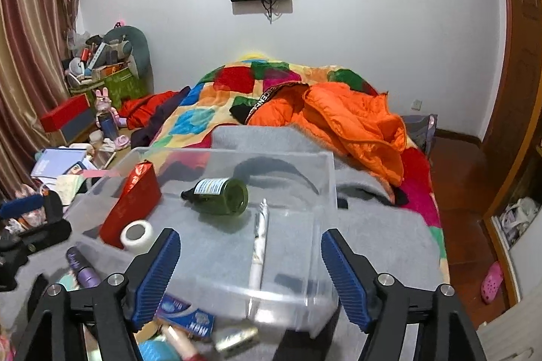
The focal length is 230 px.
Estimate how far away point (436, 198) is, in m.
1.04
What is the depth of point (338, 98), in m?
0.47
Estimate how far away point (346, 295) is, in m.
0.08
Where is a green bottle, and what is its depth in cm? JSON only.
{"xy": [214, 196], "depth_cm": 24.6}
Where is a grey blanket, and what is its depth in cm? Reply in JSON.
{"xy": [396, 240], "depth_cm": 21.5}
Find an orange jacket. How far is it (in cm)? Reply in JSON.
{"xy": [350, 121], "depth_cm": 42.3}
